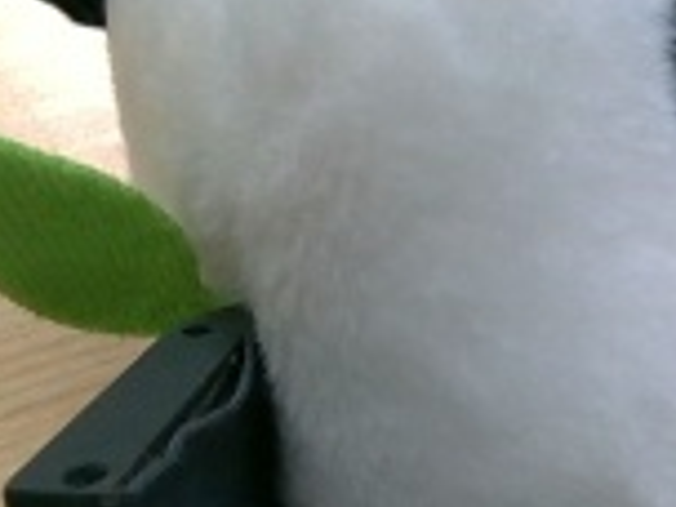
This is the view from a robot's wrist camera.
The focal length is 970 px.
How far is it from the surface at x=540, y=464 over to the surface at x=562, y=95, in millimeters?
31 millimeters
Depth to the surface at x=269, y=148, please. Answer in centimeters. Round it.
9 centimeters
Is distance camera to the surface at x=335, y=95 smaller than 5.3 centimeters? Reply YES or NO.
NO
